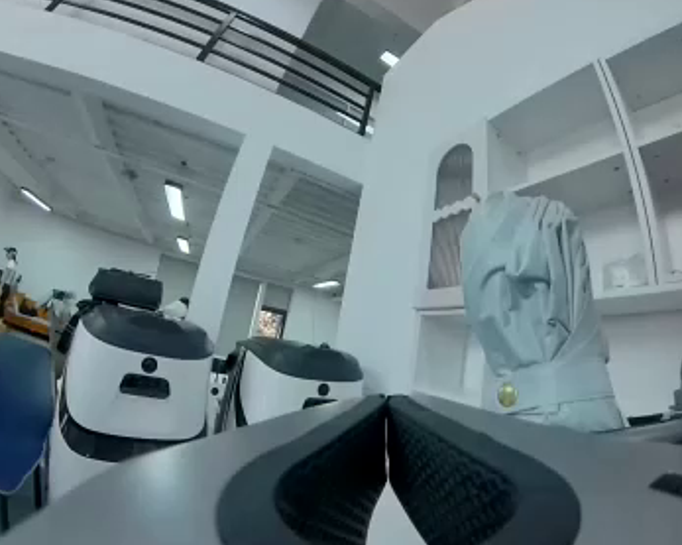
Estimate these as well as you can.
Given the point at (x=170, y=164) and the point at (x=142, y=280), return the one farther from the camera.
the point at (x=170, y=164)

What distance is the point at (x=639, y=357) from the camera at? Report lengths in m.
0.49 m

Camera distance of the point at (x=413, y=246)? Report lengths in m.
1.48 m

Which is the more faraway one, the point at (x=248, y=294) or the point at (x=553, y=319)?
the point at (x=248, y=294)

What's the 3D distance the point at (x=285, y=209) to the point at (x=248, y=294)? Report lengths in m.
3.73 m

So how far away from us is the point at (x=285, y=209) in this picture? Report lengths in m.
3.52 m

